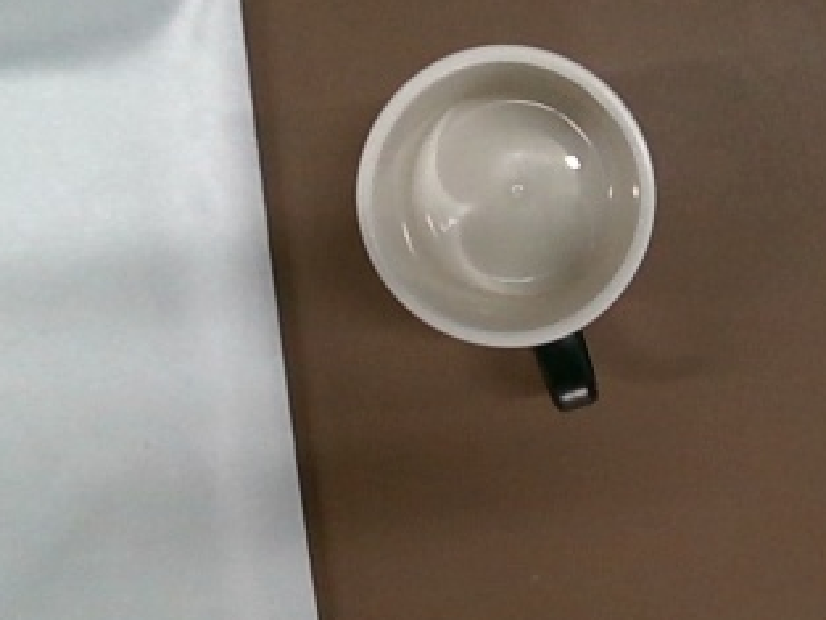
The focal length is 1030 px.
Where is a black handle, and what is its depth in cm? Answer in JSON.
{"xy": [563, 360], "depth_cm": 38.9}
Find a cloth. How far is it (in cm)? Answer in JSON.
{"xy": [1, 465], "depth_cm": 43.3}
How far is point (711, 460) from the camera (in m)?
0.429
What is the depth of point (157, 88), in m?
0.408
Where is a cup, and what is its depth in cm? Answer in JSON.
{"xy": [505, 178], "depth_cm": 41.1}
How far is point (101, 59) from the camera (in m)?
0.407
